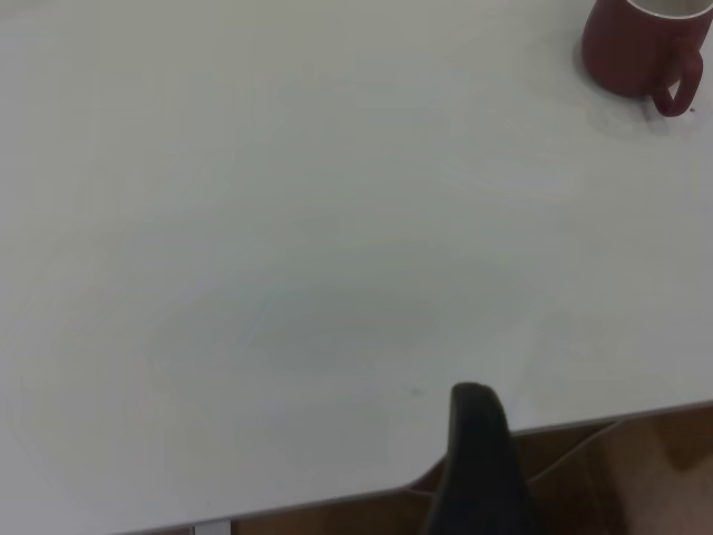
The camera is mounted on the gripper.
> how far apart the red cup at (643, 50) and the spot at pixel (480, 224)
~0.19 meters
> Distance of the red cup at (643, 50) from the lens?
I'd say 0.54 meters.
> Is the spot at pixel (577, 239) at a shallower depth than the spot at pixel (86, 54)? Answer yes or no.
Yes
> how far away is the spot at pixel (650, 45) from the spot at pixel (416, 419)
The distance is about 0.34 meters.
